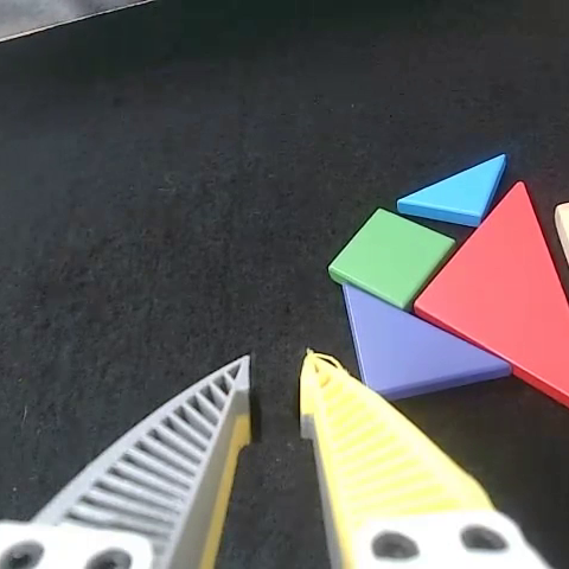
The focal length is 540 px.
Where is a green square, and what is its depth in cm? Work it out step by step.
Pixel: (392, 257)
Edges: (350, 241), (430, 275)
Size in the image = √((430 − 350)² + (275 − 241)²) = 87 px
Physical size ≈ 3.3 cm
Depth = focal length × physical size / size in the image = 540 × 3.3 / 87 = 20.5 cm
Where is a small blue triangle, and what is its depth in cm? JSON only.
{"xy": [459, 193], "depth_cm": 21.6}
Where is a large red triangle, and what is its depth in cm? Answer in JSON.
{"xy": [509, 301], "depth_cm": 18.5}
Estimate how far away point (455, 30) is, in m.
0.28
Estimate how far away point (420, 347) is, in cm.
18.3
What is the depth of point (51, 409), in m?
0.22
